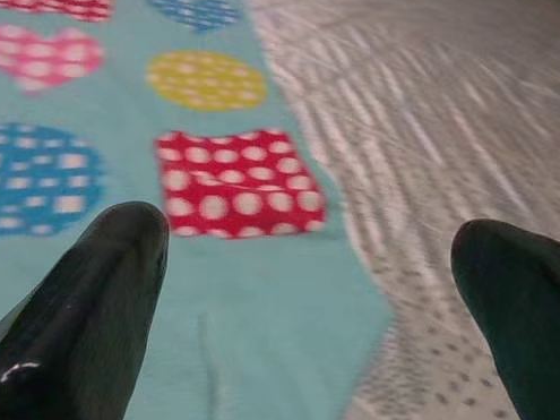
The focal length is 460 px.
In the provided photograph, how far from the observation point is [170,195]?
0.374 meters

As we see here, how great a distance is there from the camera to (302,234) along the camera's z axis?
0.383m

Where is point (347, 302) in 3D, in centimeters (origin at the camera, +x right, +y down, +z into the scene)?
(5.1, 6.9, 34.4)

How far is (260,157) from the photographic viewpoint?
445 millimetres

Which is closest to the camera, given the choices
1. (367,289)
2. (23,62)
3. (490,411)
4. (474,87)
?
(490,411)

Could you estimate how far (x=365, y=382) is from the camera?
30.4 centimetres

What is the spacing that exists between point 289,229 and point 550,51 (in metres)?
0.867

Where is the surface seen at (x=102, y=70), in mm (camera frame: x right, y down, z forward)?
(-187, -147, 484)

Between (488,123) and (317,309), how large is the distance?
43.0 cm

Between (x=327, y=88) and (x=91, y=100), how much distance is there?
0.928ft

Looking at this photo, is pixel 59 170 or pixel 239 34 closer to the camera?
pixel 59 170

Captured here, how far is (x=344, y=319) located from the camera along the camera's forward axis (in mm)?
332

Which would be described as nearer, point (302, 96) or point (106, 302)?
point (106, 302)

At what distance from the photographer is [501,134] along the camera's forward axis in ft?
2.006

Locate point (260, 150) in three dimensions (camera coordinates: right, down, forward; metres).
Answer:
(-0.018, -0.059, 0.452)

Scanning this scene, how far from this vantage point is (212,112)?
47.8 centimetres

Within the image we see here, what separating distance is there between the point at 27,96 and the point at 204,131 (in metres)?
0.164

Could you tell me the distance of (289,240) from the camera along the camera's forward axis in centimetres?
37.4

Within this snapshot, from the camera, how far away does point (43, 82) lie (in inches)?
17.62

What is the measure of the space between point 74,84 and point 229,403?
350 millimetres

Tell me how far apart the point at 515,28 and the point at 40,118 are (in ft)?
3.249

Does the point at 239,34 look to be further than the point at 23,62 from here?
Yes

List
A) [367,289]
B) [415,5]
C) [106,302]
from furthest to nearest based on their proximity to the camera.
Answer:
[415,5] > [367,289] > [106,302]
